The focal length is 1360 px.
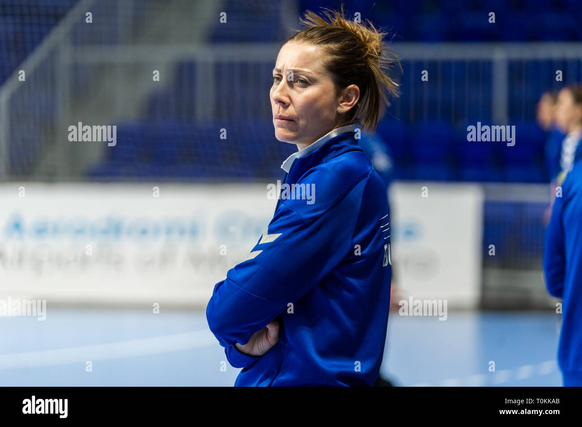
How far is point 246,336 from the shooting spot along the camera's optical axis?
3010 mm

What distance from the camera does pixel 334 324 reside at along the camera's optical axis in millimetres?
3006

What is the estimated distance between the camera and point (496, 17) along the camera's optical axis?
2119cm

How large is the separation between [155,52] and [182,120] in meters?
0.96

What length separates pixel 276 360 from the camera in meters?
3.08

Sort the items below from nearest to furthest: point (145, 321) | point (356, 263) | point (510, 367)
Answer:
point (356, 263), point (510, 367), point (145, 321)

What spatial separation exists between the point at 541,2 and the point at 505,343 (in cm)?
1079

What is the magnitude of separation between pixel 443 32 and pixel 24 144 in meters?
7.77

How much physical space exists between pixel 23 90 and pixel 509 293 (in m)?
6.21

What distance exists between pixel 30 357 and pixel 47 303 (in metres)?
3.75

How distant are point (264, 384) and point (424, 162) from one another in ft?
51.2

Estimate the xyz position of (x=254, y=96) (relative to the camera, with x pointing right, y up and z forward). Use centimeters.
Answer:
(-47, 150, 1755)

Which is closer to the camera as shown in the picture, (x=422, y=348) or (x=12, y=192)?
(x=422, y=348)

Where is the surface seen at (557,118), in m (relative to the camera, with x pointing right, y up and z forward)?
(2.59, 0.93, 13.27)

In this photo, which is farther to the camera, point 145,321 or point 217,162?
point 217,162

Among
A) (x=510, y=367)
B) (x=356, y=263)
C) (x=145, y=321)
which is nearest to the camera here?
(x=356, y=263)

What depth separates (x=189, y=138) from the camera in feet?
57.8

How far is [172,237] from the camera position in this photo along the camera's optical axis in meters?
14.6

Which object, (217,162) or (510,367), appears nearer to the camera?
(510,367)

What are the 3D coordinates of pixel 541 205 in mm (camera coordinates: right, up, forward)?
(2834, 86, 15445)

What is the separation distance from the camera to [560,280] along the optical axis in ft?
17.5

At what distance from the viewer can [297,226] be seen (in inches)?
114

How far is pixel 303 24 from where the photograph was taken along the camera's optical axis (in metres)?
3.70
